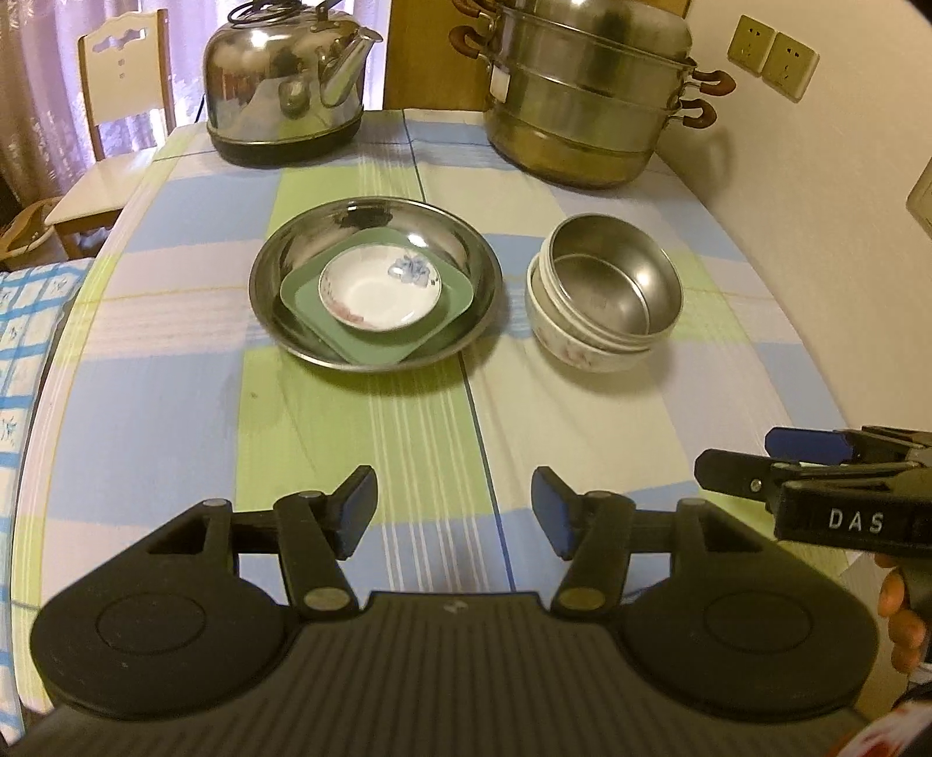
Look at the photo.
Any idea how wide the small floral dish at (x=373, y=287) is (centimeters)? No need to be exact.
10cm
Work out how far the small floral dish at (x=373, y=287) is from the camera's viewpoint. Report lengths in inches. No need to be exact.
The small floral dish at (x=373, y=287) sits about 15in away.
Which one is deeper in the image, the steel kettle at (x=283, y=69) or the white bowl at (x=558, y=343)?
The steel kettle, by depth.
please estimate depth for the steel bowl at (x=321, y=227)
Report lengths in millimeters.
382mm or so.
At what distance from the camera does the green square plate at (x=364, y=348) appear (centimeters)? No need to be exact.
I'd say 34cm.
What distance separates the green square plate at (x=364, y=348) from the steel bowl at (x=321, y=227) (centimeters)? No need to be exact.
Straight line: 14cm.
